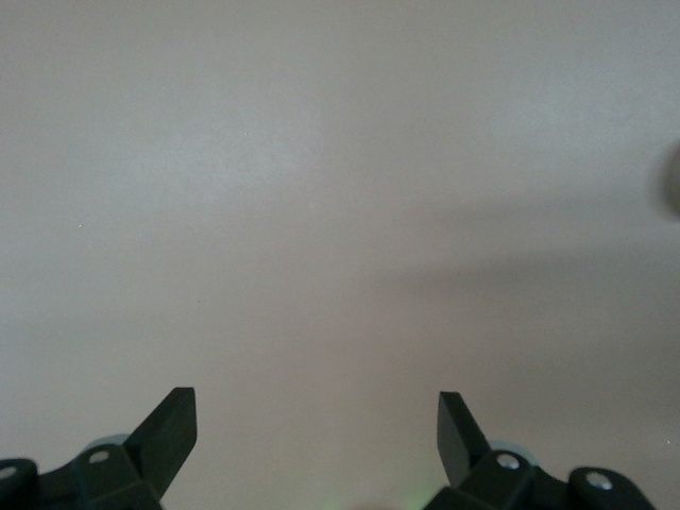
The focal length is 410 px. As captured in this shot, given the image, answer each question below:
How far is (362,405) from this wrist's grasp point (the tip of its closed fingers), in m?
0.495

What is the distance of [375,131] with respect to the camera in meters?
0.564

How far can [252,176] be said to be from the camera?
58.0 centimetres

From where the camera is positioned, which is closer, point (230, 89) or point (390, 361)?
point (230, 89)

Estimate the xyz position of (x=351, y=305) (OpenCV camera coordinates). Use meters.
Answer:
(0.011, 0.067, 0.606)

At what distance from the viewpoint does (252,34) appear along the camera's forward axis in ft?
1.797

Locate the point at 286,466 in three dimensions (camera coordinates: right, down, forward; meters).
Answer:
(-0.091, 0.331, 0.653)

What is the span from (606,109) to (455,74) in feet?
0.686

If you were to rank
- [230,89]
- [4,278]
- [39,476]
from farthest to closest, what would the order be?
[4,278] → [230,89] → [39,476]

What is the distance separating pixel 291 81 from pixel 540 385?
0.568 m

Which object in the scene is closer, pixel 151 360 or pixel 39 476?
pixel 39 476

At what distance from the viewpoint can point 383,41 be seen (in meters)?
0.544

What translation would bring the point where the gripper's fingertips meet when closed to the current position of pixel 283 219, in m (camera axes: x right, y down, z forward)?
(-0.075, -0.120, 0.424)

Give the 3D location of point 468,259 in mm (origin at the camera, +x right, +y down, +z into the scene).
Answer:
(178, 0, 589)

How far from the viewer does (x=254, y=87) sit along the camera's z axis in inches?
22.02

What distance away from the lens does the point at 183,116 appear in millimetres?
569

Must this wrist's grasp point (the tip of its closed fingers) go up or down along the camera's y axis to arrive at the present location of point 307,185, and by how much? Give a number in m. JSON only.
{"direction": "up", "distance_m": 0.166}

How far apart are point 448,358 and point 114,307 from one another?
0.510m

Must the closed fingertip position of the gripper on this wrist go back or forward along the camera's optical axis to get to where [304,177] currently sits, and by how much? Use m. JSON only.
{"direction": "forward", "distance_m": 0.413}

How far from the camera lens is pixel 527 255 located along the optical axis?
0.585m

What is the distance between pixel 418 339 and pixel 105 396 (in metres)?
0.497

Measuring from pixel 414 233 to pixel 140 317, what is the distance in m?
0.428

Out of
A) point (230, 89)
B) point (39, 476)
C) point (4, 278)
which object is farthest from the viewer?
point (4, 278)

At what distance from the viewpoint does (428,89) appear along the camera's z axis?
0.553m

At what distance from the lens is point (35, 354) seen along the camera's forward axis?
636 mm

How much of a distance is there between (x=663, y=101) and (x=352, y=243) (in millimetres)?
458
